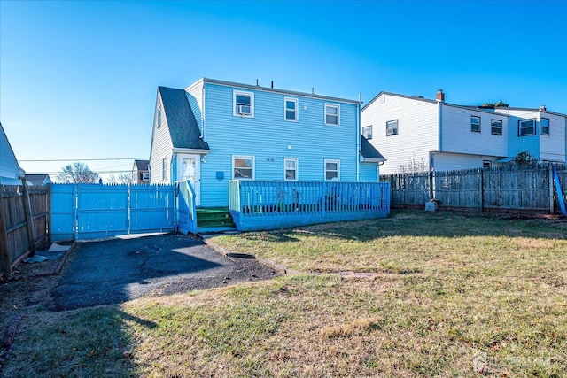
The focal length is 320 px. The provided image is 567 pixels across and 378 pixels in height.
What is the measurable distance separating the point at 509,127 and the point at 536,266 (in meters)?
22.7

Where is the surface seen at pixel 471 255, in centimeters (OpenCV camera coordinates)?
(364, 129, 628)

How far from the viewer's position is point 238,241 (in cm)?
843

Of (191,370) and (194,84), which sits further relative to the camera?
(194,84)

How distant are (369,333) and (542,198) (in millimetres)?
12324

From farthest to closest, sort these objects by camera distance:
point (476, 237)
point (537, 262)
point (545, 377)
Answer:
1. point (476, 237)
2. point (537, 262)
3. point (545, 377)

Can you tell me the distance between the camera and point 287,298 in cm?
406

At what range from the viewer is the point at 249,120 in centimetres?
1455

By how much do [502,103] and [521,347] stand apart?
3409 centimetres

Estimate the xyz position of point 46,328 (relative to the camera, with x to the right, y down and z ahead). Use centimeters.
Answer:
(-245, 145, 336)

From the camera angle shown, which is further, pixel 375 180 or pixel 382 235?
pixel 375 180

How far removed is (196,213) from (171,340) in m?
7.88

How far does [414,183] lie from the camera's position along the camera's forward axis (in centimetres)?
1662

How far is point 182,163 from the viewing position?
13359 millimetres

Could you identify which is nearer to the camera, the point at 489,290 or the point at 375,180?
the point at 489,290

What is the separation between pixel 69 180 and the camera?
166 ft

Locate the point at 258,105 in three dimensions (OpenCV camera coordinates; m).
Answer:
(-1.15, -3.78, 14.73)

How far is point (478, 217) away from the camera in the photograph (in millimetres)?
12469

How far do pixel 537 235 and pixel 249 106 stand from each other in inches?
444

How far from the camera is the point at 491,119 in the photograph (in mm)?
22781

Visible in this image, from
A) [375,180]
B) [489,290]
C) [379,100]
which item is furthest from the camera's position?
[379,100]

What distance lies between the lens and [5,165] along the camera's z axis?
1302 centimetres

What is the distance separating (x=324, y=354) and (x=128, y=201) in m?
10.1
